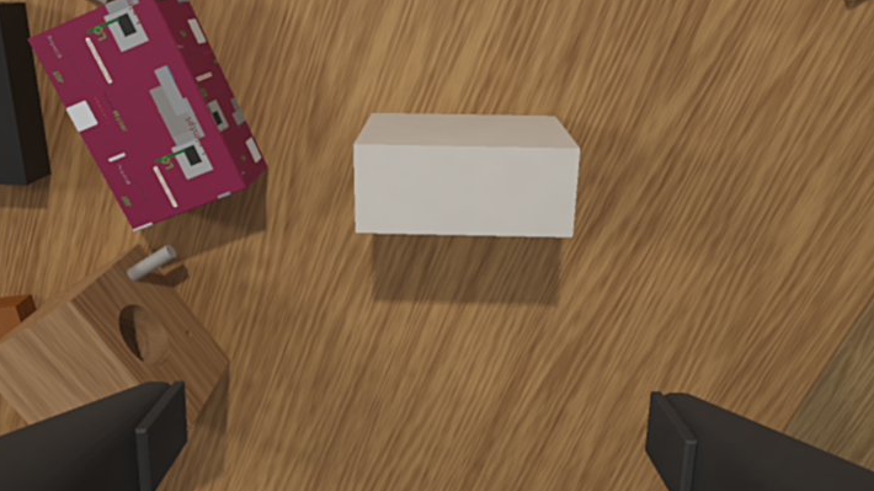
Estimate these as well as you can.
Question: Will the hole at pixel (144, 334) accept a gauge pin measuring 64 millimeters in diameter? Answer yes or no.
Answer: No.

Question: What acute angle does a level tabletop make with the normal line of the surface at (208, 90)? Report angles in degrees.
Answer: 0

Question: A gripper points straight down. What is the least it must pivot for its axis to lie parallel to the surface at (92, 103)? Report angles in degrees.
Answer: 90

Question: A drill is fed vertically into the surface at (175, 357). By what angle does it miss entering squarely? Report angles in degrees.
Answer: 90

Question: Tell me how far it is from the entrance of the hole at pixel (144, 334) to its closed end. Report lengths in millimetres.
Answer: 24

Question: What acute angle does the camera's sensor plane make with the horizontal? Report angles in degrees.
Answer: 20

